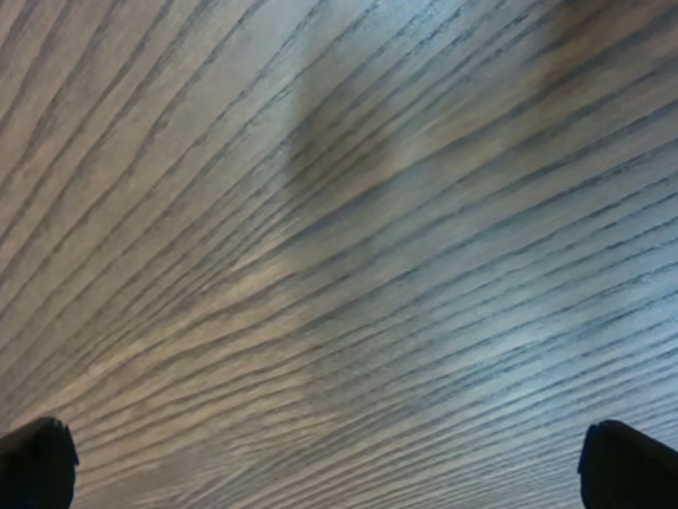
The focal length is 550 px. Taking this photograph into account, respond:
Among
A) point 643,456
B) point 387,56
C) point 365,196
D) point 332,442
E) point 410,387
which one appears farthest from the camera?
point 332,442

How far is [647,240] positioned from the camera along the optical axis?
0.471 feet

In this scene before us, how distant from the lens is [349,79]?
143mm

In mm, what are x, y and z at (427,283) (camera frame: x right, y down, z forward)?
(27, 9, 167)

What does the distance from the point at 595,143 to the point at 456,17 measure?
4.6 cm

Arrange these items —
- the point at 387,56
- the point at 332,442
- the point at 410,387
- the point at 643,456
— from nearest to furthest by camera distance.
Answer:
the point at 643,456, the point at 387,56, the point at 410,387, the point at 332,442

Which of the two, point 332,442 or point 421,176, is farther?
point 332,442

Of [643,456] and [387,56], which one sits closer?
[643,456]

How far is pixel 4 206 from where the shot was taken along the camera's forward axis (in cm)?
19.8

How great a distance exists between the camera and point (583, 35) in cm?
12.5

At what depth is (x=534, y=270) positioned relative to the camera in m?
0.155

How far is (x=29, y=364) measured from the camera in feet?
0.786

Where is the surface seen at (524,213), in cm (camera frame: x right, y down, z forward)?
(5.0, -1.1, 14.8)

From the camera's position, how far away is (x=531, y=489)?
0.644 feet

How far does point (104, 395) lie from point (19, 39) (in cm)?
14.8

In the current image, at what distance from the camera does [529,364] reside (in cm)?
17.1

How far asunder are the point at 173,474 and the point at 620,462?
217mm

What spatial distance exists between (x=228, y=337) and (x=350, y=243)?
6.4 cm

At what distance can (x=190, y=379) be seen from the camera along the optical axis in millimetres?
216

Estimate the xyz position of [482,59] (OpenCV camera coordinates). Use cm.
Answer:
(3.5, -4.8, 13.3)

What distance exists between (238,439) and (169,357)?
46 mm

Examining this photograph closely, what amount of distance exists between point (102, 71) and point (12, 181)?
0.062m
